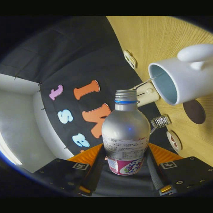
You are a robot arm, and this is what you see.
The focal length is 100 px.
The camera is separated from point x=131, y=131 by 9 centimetres.
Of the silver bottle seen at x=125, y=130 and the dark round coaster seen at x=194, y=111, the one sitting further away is the dark round coaster.
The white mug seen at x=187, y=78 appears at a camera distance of 8 centimetres.
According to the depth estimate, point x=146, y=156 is 11 centimetres from the camera.
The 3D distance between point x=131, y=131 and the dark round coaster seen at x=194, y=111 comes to 22 centimetres.
